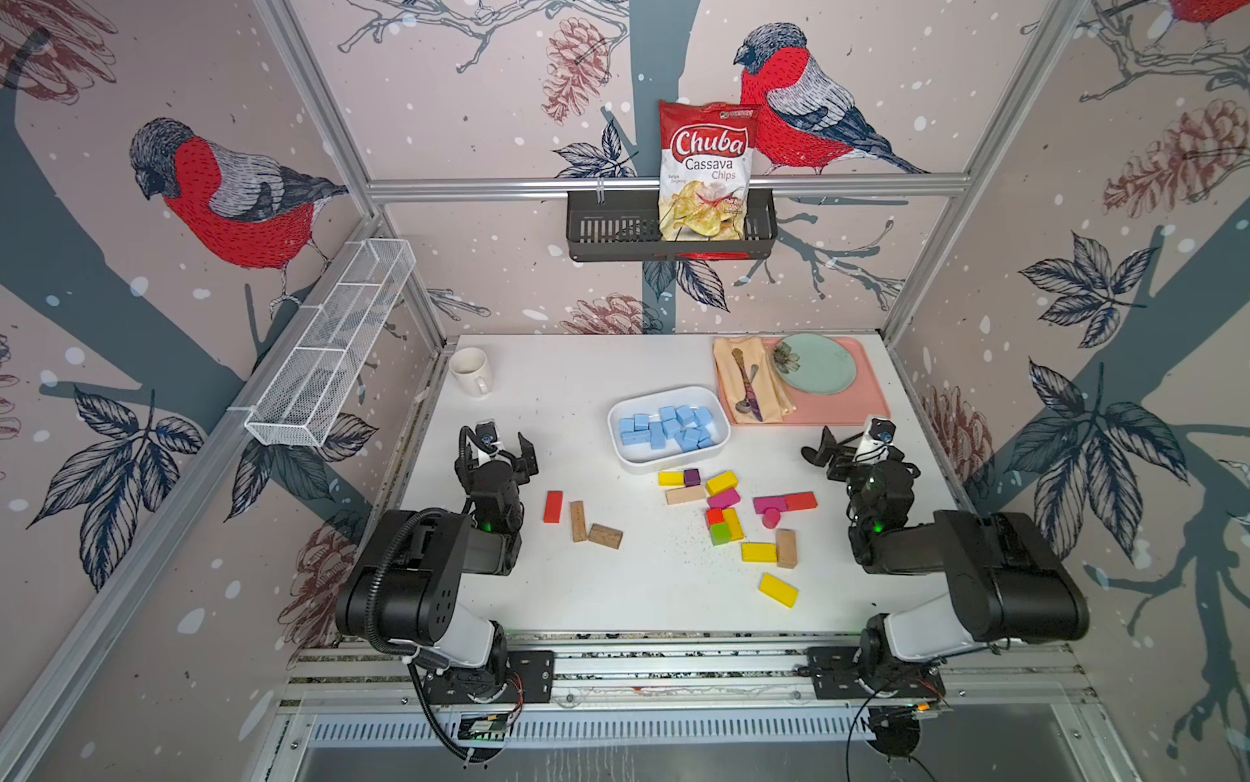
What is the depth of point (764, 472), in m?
0.96
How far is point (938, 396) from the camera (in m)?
1.08
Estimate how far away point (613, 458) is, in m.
0.94
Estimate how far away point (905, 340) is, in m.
1.23
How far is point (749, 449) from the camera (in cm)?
103.2
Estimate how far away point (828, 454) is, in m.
0.84
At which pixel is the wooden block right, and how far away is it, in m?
(786, 539), 0.866 m
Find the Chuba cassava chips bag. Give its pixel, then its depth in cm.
(706, 148), 84.1 cm
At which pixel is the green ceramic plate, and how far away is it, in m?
(816, 364), 1.149 m
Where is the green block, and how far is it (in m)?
(721, 532), 0.879 m
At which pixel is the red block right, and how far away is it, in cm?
(798, 500), 92.9 cm
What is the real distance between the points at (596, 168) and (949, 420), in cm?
93.1
